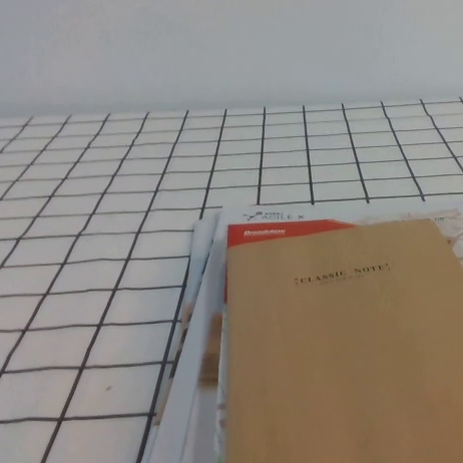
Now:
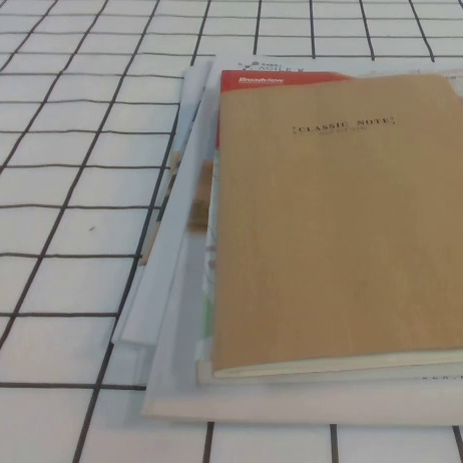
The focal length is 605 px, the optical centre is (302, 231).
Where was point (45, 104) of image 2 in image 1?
[65, 265]
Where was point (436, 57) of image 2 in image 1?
[426, 196]
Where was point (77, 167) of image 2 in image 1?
[95, 326]
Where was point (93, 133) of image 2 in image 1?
[110, 291]
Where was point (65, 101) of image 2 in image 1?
[84, 261]
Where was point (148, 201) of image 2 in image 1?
[162, 356]
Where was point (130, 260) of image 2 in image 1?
[145, 418]
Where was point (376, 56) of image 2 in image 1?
[370, 198]
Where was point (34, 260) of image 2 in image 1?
[54, 423]
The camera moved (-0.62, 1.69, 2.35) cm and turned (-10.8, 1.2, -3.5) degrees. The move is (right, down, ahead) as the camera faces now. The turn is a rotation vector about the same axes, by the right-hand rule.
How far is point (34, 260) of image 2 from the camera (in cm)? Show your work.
Match in image 1: (54, 423)
Lens distortion: small
Without the rotation = (54, 423) rotated by (10.8, -1.2, 3.5) degrees = (41, 289)
Disparity in y = 289 - 260 = 29 px
Pixels from centre = 289 - 231 = 58 px
Depth = (focal length × move down - pixels from centre × move ahead) / disparity = (605 × 1.69 - 58 × 2.35) / 29 = (1022.45 - 136.3) / 29 = 886.15 / 29 = 30.6 cm
